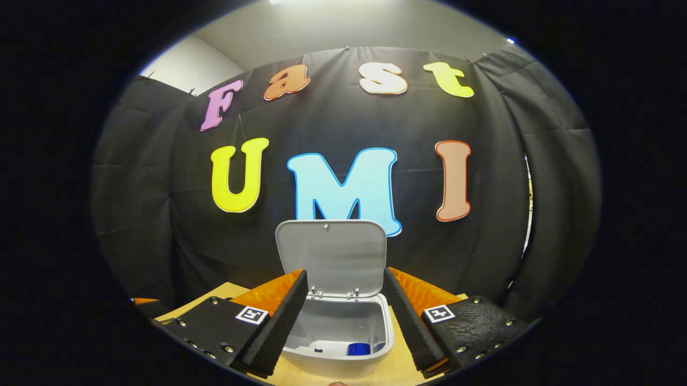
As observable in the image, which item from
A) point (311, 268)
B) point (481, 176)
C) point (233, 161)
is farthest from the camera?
point (233, 161)

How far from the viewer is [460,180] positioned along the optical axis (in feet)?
1.510

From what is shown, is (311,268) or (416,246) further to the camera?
(416,246)

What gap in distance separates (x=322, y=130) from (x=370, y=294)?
0.514 metres

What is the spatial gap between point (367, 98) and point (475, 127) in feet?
1.339

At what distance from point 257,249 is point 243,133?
1.633 ft

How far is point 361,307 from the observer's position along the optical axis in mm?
278

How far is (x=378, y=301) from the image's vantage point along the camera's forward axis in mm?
263

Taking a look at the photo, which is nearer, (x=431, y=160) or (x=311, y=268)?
(x=311, y=268)

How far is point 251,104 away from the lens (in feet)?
1.737

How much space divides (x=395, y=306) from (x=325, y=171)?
439 millimetres

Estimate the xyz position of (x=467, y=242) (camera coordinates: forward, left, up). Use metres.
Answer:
(0.490, -0.449, -0.185)

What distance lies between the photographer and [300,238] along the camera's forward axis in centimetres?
25.9

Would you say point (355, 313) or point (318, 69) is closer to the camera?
point (355, 313)

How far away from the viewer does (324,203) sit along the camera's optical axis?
486mm

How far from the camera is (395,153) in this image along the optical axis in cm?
46.8

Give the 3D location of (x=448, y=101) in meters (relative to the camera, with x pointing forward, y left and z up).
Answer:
(0.438, -0.377, 0.396)

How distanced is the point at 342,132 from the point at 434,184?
0.334 meters

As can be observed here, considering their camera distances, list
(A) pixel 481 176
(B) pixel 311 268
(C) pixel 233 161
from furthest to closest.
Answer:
1. (C) pixel 233 161
2. (A) pixel 481 176
3. (B) pixel 311 268

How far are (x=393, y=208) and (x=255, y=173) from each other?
1.497ft

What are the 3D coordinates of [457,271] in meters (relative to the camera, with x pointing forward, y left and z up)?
(0.503, -0.437, -0.322)

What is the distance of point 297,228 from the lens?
10.05 inches

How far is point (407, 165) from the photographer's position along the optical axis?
0.471 metres
